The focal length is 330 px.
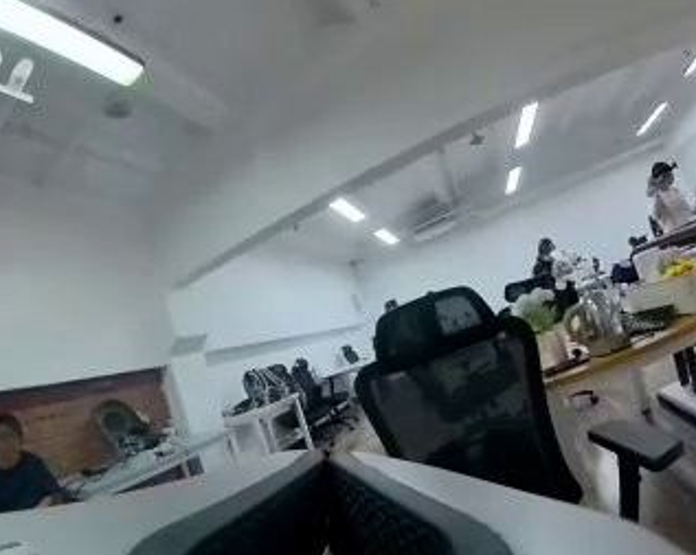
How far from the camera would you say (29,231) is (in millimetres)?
1998

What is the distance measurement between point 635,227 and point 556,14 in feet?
14.940

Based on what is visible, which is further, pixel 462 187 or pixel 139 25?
pixel 462 187

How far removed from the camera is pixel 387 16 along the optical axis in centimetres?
222.9

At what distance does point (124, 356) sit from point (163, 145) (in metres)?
1.930

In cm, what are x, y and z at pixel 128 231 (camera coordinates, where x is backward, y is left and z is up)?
(-289.4, 216.0, 46.9)

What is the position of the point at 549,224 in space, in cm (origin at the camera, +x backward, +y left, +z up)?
(-512.4, -340.6, 90.3)

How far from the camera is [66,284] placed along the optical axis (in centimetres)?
217.1

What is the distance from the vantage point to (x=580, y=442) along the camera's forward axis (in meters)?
1.725

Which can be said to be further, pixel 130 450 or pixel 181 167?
pixel 181 167

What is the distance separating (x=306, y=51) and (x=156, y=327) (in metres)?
2.786

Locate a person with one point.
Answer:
[3,466]

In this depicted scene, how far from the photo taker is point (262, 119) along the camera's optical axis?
8.581ft

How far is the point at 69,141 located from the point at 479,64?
3.159m

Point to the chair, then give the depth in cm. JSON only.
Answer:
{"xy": [473, 395], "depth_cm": 85.3}

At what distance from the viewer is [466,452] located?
0.801 metres

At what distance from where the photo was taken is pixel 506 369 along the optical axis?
850 mm

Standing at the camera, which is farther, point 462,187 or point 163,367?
point 462,187

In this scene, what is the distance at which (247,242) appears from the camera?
8.696 feet
